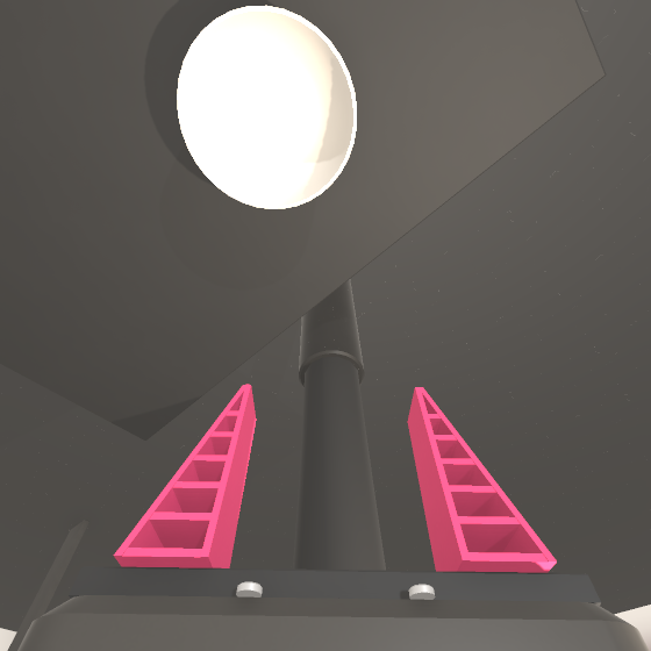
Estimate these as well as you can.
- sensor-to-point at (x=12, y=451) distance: 1.86 m
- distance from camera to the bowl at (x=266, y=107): 0.35 m
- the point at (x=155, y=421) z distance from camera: 0.59 m
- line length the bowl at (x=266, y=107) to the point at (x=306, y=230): 0.12 m
